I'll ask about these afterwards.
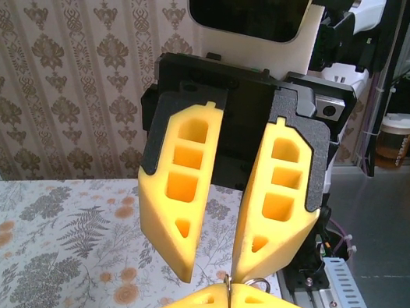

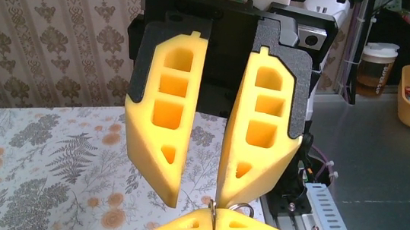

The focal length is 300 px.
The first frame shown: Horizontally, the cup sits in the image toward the right.
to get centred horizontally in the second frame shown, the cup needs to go left.
